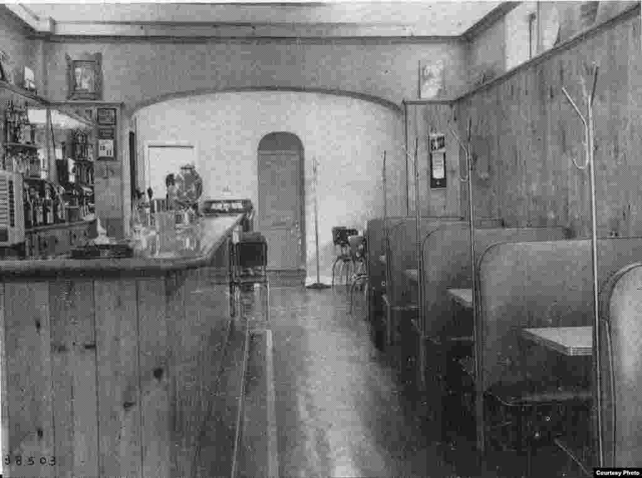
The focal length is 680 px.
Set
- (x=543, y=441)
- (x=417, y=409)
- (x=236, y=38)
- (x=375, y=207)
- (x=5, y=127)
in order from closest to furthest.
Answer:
(x=543, y=441)
(x=417, y=409)
(x=5, y=127)
(x=236, y=38)
(x=375, y=207)

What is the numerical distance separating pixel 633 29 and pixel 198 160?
25.7 feet

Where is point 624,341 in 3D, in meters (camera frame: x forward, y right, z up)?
(1.86, 0.83, -0.28)

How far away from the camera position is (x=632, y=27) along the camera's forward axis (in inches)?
195

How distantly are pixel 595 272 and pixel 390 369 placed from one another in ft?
10.4

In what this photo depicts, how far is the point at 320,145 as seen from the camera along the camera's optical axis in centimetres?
1119

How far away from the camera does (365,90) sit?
9367 mm

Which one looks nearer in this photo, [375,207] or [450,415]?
[450,415]

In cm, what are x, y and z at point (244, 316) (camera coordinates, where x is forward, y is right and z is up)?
(754, -84, -86)

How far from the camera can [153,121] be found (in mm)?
11477

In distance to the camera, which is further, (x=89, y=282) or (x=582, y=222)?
(x=582, y=222)

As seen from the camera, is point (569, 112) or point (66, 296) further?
point (569, 112)

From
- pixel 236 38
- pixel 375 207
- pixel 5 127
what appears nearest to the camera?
pixel 5 127

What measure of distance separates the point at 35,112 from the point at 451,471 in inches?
265

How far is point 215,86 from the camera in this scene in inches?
358

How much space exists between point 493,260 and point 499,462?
99 cm

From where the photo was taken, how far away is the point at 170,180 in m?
6.12

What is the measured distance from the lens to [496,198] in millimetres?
7785

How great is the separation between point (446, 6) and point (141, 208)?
495 cm

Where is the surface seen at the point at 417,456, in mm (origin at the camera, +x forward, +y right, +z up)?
(3355, 475, -1073)

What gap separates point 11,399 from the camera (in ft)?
8.49

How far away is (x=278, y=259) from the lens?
12.9m

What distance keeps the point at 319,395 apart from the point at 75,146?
561cm
